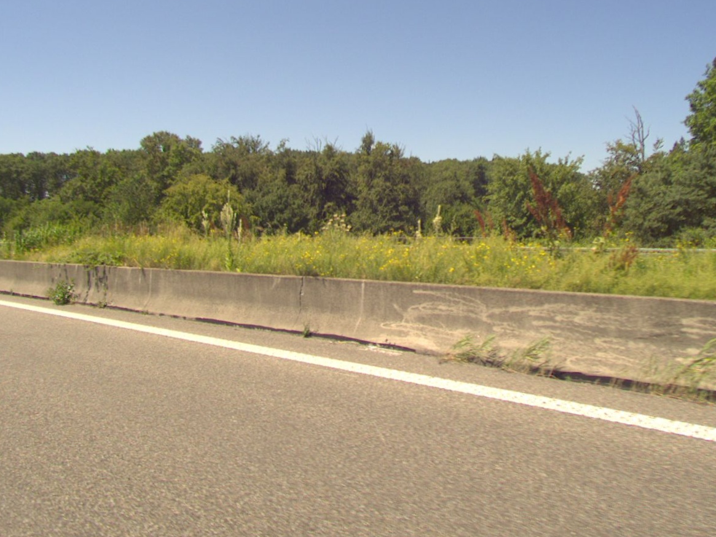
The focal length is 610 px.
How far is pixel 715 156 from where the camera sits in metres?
35.7

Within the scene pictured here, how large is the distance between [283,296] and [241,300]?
1.01 metres

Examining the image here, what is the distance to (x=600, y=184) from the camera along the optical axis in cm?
5157

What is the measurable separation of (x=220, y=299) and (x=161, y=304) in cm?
153

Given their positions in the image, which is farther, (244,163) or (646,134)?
(244,163)

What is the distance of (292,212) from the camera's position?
67944 millimetres

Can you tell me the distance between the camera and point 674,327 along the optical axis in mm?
5656

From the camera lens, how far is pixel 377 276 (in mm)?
8300

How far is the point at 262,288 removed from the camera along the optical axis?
9.31 m

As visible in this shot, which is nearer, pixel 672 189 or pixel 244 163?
pixel 672 189

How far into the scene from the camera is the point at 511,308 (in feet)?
22.1

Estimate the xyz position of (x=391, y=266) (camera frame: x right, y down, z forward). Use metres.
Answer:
(0.43, -0.03, 8.04)

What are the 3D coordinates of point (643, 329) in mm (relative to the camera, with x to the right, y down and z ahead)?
(2703, 558, 5842)

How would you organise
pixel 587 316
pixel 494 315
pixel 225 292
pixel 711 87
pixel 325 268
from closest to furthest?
pixel 587 316 < pixel 494 315 < pixel 325 268 < pixel 225 292 < pixel 711 87

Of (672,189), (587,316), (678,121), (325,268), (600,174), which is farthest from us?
(600,174)

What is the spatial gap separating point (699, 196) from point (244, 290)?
34447 mm

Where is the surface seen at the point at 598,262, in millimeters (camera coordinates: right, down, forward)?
(2845, -69, 7261)

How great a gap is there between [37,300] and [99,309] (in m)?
2.76

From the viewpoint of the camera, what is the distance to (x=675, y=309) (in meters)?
5.66

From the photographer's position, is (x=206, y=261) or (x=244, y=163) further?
(x=244, y=163)

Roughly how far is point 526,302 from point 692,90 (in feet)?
150

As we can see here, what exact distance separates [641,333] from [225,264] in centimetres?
682

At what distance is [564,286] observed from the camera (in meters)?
6.69
